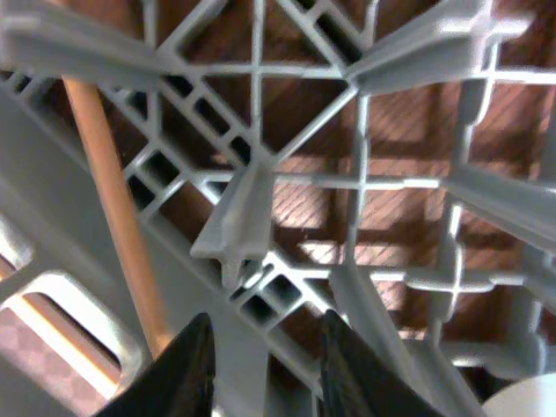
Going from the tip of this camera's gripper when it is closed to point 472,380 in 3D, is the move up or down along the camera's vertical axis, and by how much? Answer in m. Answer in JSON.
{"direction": "down", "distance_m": 0.037}

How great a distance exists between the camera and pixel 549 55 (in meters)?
0.14

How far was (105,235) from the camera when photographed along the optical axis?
0.12 m

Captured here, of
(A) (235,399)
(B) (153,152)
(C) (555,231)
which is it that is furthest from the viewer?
(B) (153,152)

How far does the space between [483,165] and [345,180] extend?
6.3 cm

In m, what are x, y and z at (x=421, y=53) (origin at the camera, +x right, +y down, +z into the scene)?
(0.029, -0.032, 0.078)

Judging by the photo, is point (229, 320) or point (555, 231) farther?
point (229, 320)

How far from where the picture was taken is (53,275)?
9.5cm

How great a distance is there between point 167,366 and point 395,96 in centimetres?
12.2

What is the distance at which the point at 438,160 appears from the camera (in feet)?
0.50

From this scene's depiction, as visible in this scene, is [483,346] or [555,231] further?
[483,346]

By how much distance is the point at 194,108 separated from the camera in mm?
133

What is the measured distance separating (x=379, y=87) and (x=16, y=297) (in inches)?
4.31

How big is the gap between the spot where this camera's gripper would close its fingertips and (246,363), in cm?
4.3

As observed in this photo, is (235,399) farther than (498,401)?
No

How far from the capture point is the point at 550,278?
142 mm

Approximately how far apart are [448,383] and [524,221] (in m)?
0.07

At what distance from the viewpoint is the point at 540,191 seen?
9.7 cm

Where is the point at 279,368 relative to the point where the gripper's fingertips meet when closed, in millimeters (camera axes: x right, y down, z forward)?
(6, 34, 66)

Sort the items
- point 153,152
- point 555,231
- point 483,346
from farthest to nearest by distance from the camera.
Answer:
point 483,346
point 153,152
point 555,231

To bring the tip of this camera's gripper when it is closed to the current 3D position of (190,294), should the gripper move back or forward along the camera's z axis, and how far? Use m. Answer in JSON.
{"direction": "forward", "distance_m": 0.038}

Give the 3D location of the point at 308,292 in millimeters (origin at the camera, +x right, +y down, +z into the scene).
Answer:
(12, 33, 149)

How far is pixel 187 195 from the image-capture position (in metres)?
0.15

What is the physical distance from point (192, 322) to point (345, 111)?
0.309 ft

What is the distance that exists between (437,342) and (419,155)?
7.4 cm

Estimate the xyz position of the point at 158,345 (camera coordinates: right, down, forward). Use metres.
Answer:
(-0.033, 0.038, 0.102)

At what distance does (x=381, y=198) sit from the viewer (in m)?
0.15
